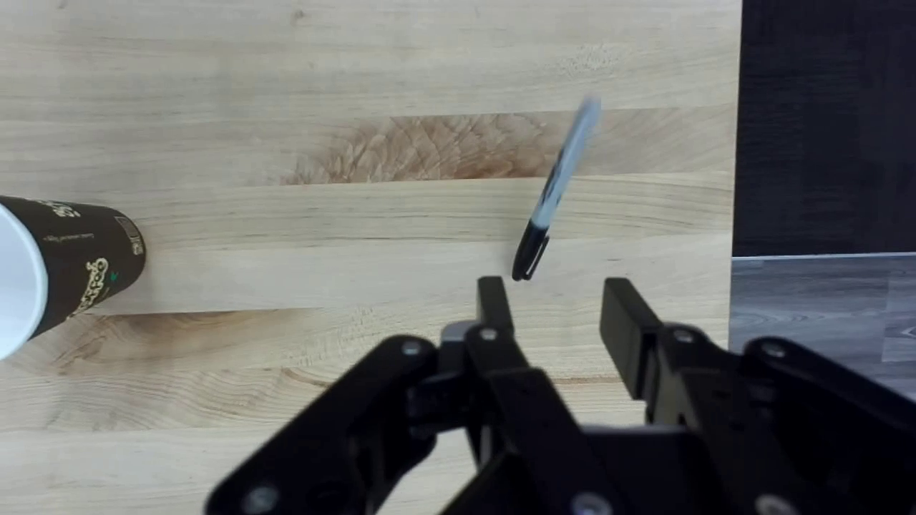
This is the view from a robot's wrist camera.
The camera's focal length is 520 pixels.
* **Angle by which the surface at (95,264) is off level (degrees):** 81
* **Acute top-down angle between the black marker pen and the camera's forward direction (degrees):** 25
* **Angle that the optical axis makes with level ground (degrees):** 82
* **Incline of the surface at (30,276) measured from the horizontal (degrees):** 4
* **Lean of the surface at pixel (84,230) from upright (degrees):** 9
